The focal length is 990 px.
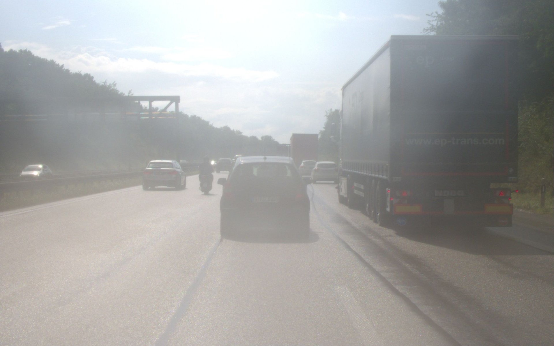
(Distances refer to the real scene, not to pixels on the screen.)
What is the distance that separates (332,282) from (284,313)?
241 centimetres

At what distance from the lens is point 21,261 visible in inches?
570

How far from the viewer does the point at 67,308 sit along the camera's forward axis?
9.78 meters

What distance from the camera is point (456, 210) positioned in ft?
63.3

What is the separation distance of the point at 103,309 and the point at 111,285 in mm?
1907

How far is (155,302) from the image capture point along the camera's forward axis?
10.4 metres

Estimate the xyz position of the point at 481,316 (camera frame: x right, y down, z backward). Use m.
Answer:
(2.00, 1.42, -9.60)

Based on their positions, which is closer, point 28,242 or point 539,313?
point 539,313

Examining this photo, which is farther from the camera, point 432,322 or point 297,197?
point 297,197

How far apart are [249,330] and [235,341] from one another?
0.35 meters

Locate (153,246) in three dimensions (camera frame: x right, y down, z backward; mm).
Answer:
(-2043, 1288, -16524)

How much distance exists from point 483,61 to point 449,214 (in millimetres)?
3044

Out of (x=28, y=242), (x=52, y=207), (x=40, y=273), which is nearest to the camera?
(x=40, y=273)

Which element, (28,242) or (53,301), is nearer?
(53,301)

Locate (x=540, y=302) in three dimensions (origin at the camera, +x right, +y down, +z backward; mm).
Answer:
(2849, 1422, -10605)

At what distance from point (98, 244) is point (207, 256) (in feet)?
8.83

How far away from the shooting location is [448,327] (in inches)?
351

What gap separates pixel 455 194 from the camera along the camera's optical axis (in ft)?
64.0

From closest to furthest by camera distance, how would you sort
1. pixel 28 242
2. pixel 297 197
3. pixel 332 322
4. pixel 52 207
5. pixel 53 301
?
pixel 332 322
pixel 53 301
pixel 28 242
pixel 297 197
pixel 52 207

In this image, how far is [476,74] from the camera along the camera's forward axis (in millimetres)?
19251

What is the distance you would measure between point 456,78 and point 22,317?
471 inches

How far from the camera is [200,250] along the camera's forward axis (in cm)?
1605

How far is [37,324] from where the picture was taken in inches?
353
